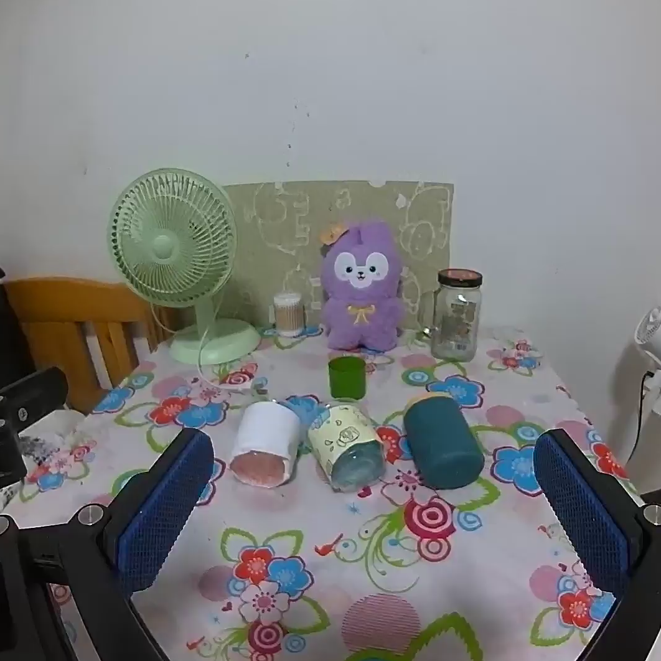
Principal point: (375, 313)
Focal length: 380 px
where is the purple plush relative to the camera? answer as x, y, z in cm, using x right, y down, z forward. (-2.1, -9.0, 64.0)
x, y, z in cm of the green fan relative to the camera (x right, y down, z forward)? (-28.8, -12.8, 48.0)
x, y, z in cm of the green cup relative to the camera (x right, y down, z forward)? (-3.5, 6.6, 50.1)
